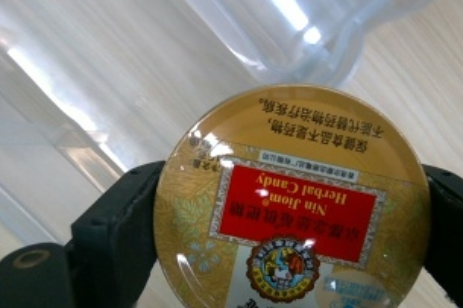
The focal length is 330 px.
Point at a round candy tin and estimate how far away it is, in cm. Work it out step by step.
Location: (292, 204)
Edge pixels: (155, 213), (428, 213)
Span in pixels = 428 − 155 = 273 px
Actual span ≈ 6.0 cm
Distance = focal length × actual span / span in pixels = 330 × 6.0 / 273 = 7.3 cm
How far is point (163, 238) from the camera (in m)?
0.072
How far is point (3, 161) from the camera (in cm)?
23.2
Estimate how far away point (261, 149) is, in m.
0.069
